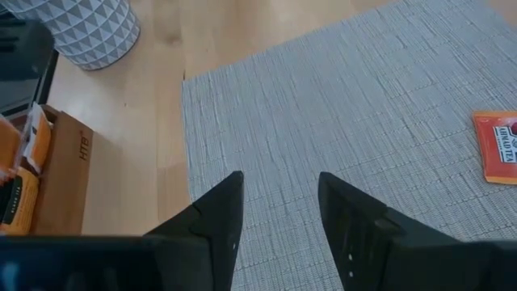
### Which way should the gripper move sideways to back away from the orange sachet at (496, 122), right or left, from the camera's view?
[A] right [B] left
B

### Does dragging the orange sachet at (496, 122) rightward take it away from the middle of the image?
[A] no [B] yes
B

